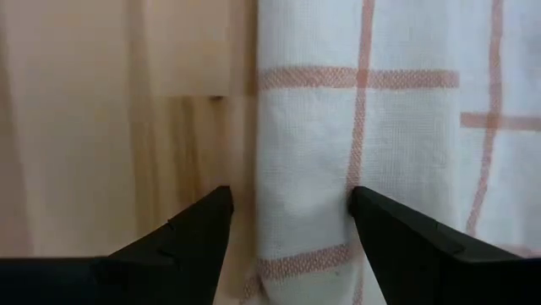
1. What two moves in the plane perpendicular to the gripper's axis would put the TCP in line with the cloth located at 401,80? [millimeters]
It's 43 millimeters right and 45 millimeters up in the gripper's frame.
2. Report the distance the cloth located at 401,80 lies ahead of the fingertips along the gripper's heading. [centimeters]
1.9 centimeters or so.
